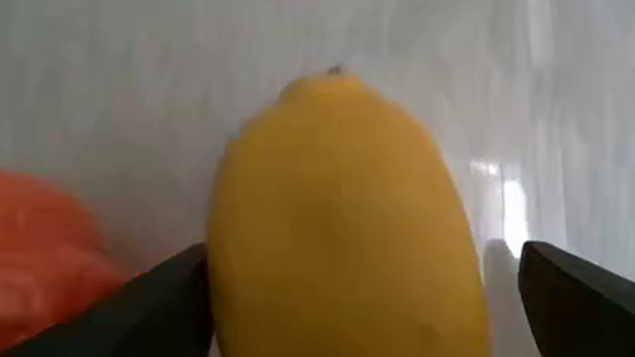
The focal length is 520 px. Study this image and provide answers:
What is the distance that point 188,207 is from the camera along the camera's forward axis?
0.412 ft

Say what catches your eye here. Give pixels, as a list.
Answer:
- lemon (348, 272)

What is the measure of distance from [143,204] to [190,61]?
0.122 feet

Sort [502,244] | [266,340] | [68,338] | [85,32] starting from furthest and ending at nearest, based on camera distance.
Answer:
[85,32], [502,244], [266,340], [68,338]

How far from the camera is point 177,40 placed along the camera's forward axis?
13.2cm

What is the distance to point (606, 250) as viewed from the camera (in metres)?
0.110

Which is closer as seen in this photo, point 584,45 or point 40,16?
point 584,45

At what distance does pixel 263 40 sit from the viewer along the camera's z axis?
0.128m

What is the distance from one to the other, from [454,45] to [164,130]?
0.072m

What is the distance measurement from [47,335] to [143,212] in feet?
0.200

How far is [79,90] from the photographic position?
134mm

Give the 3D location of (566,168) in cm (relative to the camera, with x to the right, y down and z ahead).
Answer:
(5.4, -0.2, 11.4)

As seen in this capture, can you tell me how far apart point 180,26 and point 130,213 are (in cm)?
4.9

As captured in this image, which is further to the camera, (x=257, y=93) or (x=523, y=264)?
(x=257, y=93)

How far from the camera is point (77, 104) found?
13.3 cm

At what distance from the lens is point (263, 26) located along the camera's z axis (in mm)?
128

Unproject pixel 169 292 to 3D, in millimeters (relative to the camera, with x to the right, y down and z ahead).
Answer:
(-23, 18, 82)

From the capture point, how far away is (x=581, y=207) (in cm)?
11.2
